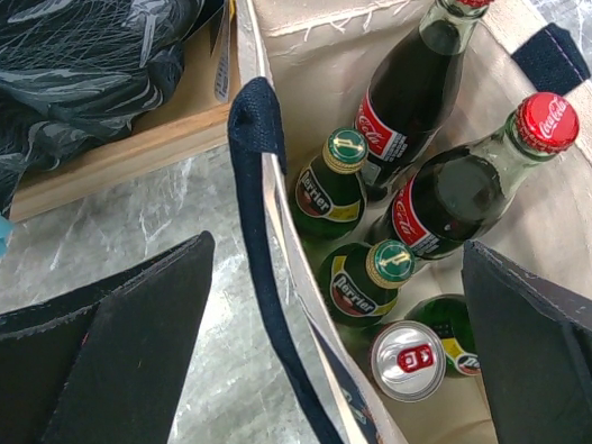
lens-to-silver can seen at [408, 360] distance - 29.2 cm.
the silver can seen at [408, 360] left-right relation to gripper - Right.
